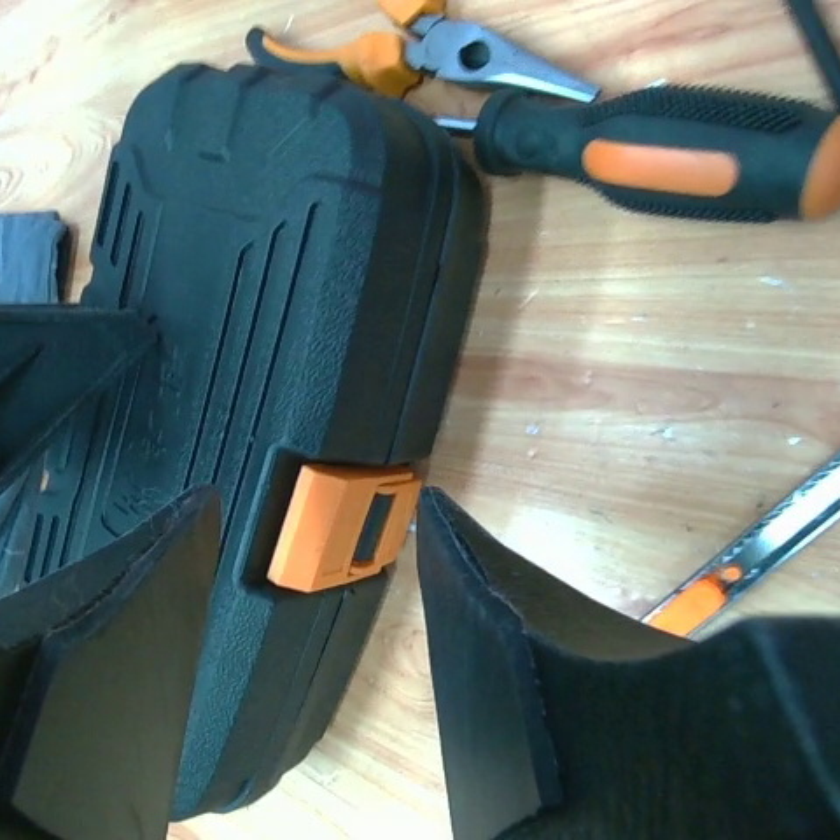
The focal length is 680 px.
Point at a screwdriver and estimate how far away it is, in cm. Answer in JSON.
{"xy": [671, 149], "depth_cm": 15.9}
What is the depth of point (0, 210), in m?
0.469
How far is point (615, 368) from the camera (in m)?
0.195
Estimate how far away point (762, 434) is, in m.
0.170
